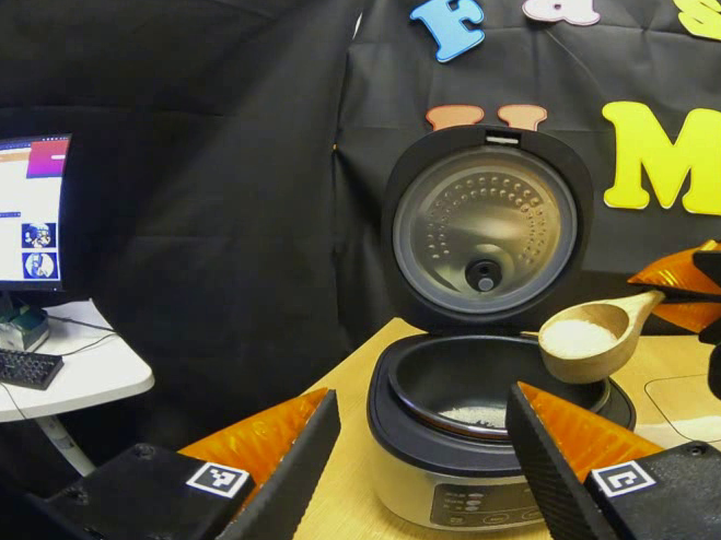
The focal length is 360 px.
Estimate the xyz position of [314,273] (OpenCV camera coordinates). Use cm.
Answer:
(-13.8, 1.4, 103.8)

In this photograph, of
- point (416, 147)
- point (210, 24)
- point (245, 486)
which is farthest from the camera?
point (210, 24)

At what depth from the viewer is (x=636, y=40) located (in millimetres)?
483

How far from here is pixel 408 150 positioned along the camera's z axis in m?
0.326

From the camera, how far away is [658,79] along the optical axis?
0.485 metres

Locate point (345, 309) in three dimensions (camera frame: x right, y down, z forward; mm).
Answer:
(-50, 141, 1081)

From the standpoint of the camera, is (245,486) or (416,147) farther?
(416,147)

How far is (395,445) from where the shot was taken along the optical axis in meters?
0.194

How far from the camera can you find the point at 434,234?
0.376m

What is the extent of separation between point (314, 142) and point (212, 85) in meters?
0.367

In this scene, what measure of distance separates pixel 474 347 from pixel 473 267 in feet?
0.335

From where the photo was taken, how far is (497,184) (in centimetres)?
32.1

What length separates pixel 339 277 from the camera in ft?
3.508

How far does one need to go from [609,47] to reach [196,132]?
1.086m

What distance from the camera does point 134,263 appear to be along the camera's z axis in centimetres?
73.3

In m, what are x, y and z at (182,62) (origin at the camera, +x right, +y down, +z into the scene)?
(-0.488, -0.565, 0.650)

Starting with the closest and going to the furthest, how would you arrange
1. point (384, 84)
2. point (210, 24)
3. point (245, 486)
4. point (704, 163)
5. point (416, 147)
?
1. point (245, 486)
2. point (416, 147)
3. point (704, 163)
4. point (210, 24)
5. point (384, 84)

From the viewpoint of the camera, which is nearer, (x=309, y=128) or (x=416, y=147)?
(x=416, y=147)

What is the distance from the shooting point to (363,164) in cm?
94.2

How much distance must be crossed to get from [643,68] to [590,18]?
0.230m

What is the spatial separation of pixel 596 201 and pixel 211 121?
0.979 meters

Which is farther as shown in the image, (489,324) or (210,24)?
(210,24)

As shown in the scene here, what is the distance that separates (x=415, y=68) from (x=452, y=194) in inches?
32.03
